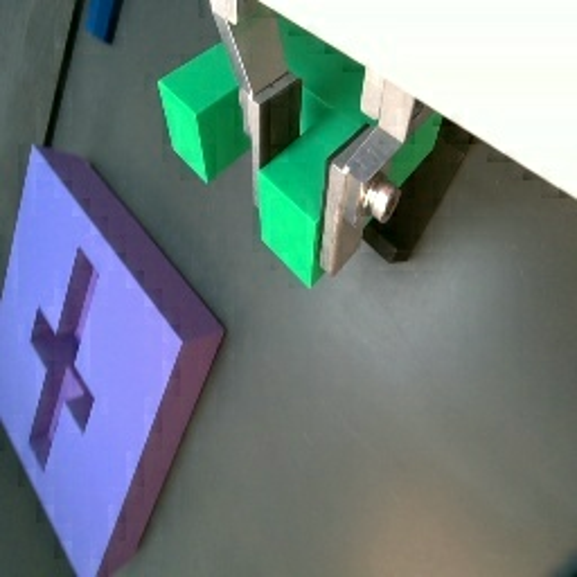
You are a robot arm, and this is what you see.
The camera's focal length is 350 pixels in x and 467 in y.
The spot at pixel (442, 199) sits 215 mm from the camera.
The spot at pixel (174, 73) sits 183 mm from the camera.
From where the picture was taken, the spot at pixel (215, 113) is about 176 mm away.
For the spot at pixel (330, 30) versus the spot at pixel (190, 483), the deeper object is the spot at pixel (190, 483).
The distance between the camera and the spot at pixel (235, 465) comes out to 302 mm.
